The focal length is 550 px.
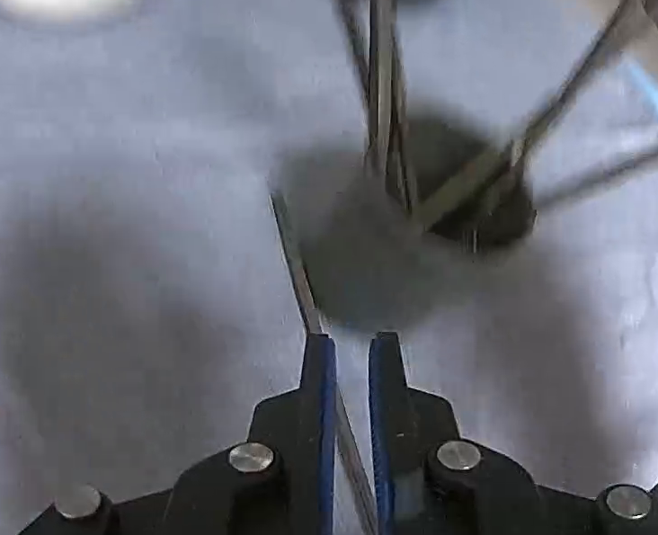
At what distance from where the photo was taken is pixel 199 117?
1.014 ft

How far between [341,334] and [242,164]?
0.110 meters

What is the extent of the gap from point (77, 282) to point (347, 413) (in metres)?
0.141

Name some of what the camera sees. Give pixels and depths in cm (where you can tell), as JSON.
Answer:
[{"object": "dark metal holder cup", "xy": [419, 212]}, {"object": "grey-clothed table", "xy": [32, 311], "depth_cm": 22.8}]

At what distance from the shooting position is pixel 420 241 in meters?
0.206

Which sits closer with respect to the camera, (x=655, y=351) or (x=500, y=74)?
(x=655, y=351)

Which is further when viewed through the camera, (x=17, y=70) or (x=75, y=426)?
(x=17, y=70)

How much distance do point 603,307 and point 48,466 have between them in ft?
1.110

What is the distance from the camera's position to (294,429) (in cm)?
9.0

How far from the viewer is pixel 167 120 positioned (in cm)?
30.1

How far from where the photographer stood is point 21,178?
10.00 inches

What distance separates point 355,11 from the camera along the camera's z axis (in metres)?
0.406

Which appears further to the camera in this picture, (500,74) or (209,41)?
(500,74)

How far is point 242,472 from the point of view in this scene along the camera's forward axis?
0.077 m

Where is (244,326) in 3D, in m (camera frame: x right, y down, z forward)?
(-0.040, 0.029, 0.261)

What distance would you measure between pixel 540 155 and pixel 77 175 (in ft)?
1.064

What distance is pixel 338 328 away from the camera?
27.5 centimetres

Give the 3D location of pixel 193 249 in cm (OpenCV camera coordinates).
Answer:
(-6.7, -0.8, 27.0)
